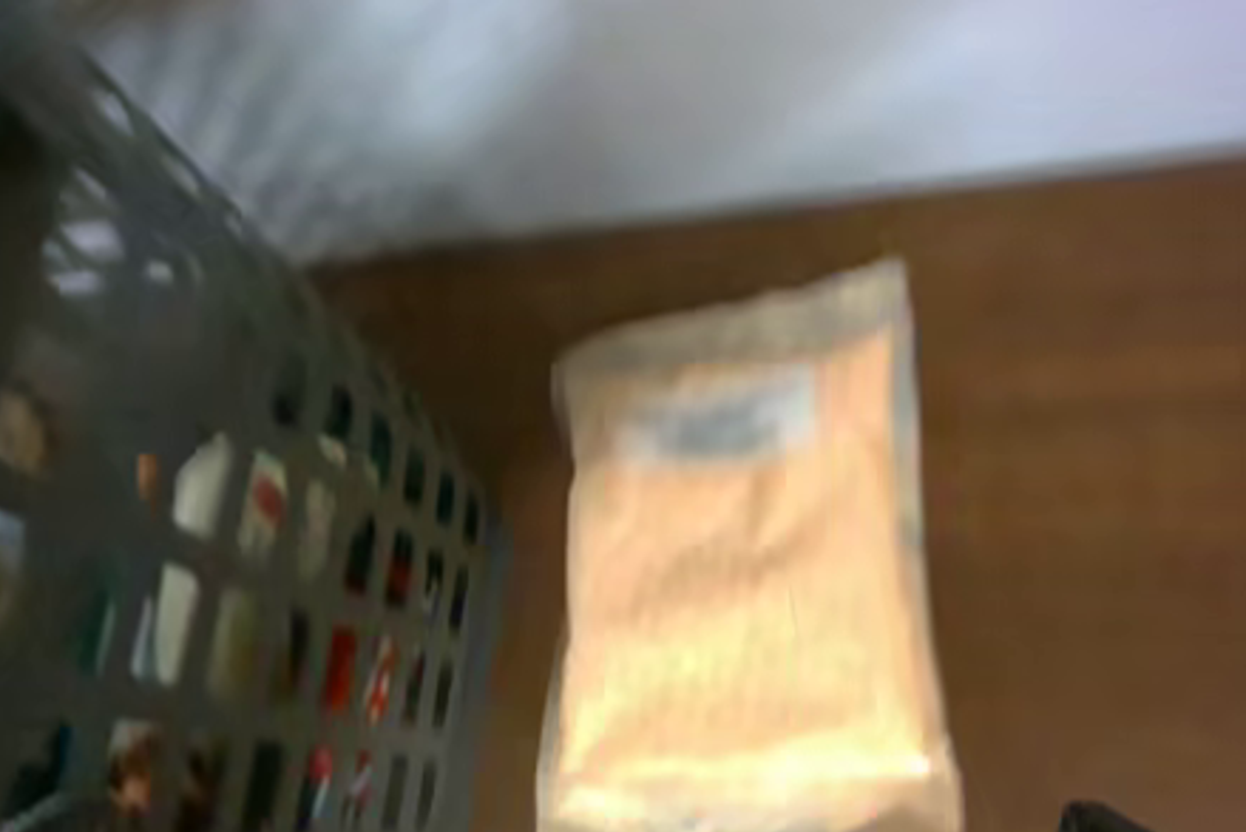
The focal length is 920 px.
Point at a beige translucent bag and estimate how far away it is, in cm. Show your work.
Position in the image: (747, 790)
Edges: (569, 612), (922, 580)
Apparent span = √((922 − 569)² + (612 − 580)²) = 354 px
Real span ≈ 13.2 cm
Distance = focal length × real span / apparent span = 920 × 13.2 / 354 = 34.3 cm
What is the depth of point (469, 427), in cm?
42.7
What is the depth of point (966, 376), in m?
0.345
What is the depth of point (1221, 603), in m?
0.291
